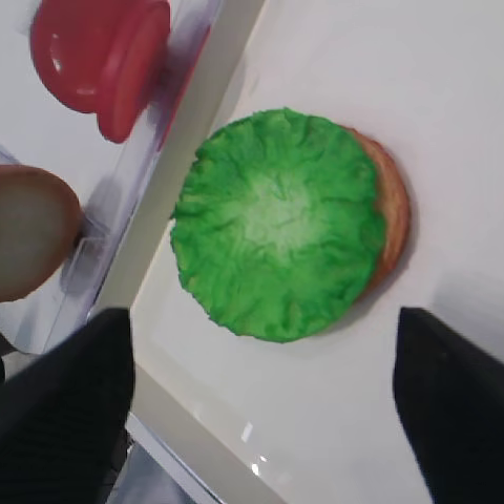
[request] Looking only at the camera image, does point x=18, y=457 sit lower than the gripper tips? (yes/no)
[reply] yes
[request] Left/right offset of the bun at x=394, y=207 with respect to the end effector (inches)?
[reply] 2.4 in right
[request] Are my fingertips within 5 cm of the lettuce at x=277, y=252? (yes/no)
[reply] no
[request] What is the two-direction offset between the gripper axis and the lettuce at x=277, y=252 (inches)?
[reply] 0.3 in right; 0.9 in down
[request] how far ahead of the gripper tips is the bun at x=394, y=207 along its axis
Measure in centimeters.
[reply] about 11.6 cm
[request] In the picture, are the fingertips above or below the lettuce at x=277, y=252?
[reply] below
